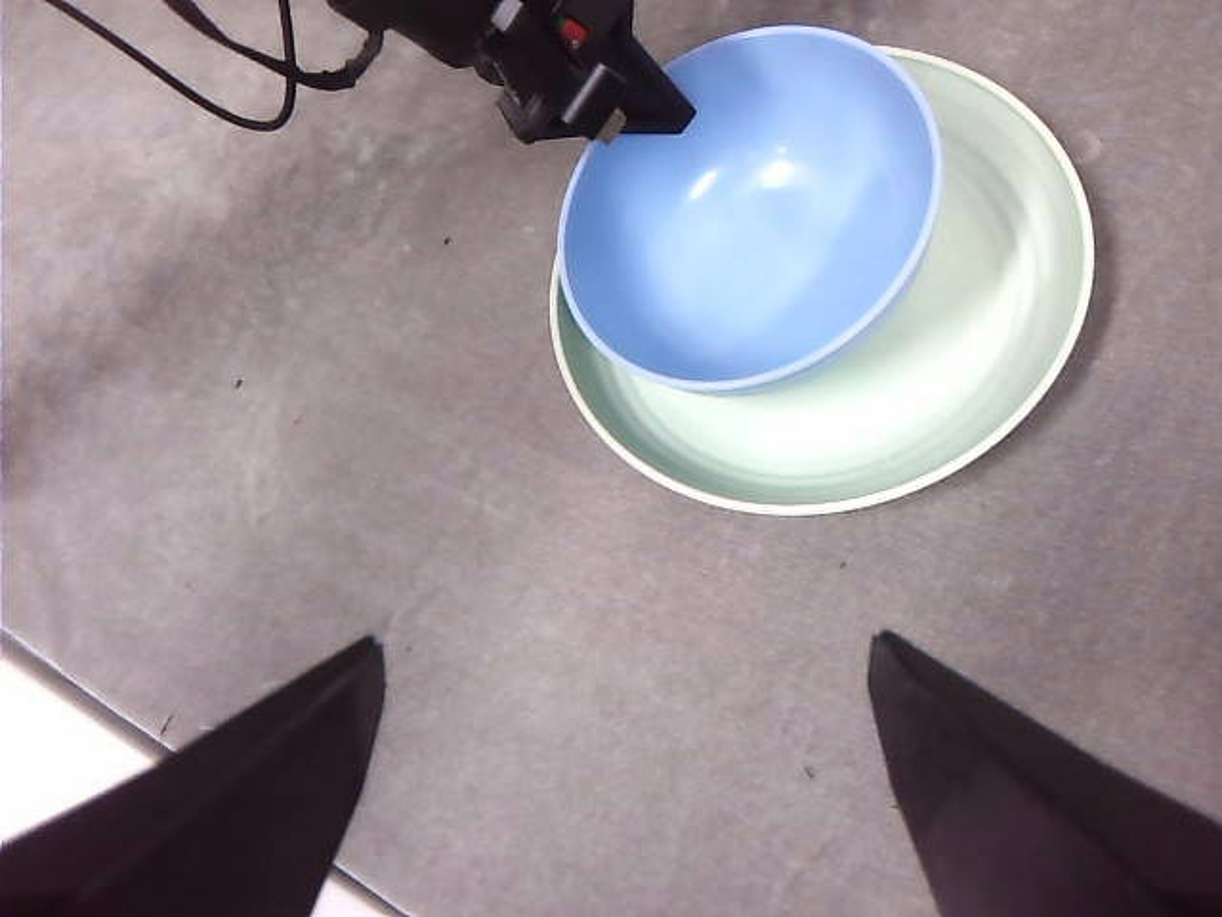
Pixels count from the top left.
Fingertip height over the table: 19.2 centimetres
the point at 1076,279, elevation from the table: 2.4 centimetres
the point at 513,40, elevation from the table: 10.5 centimetres
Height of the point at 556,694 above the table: 0.0 centimetres
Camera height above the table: 31.3 centimetres
